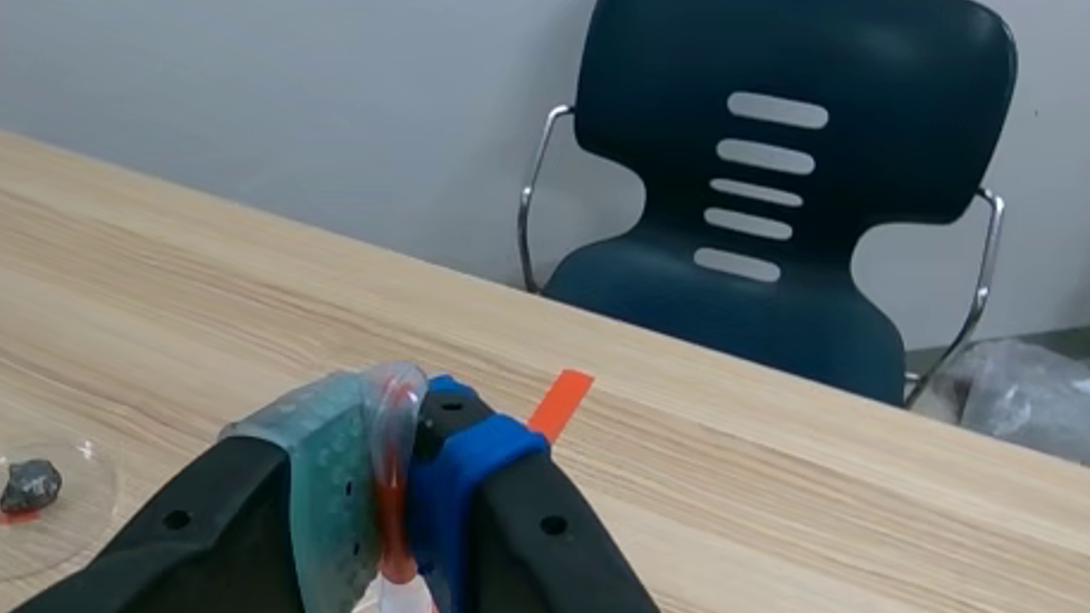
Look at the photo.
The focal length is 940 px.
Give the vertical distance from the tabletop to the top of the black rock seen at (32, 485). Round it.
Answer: It reaches 2 centimeters.
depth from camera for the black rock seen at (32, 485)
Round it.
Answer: I'd estimate 46 centimeters.
